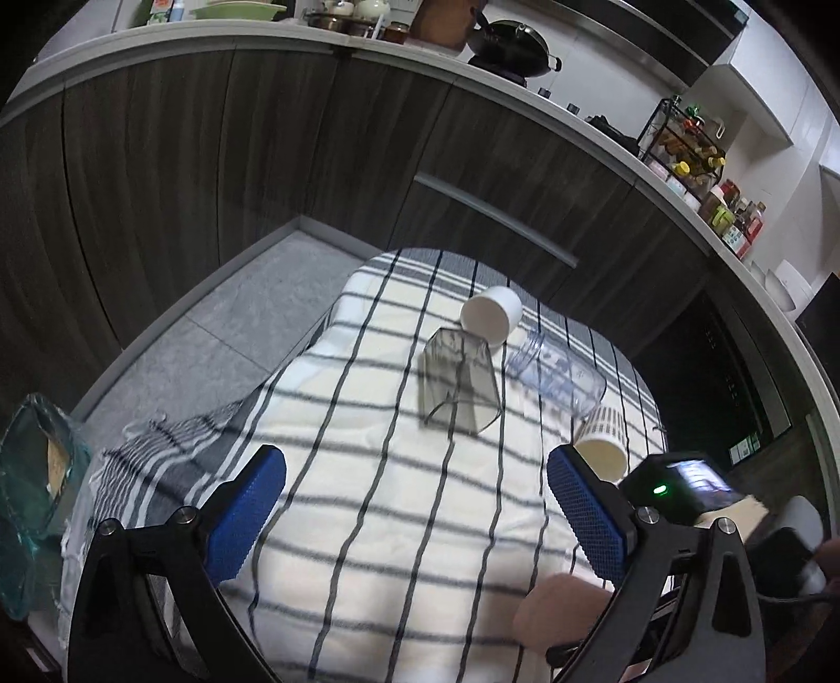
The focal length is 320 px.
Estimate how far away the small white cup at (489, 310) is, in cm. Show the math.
Actual span ≈ 6.5 cm
Endpoints: (470, 298), (515, 327)
Apparent span = √((515 - 470)² + (327 - 298)²) = 54 px
Depth = focal length · actual span / apparent span = 320 · 6.5 / 54 = 38.5 cm
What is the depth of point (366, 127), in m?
0.84
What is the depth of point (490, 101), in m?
0.68
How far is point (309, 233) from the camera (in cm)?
120.9
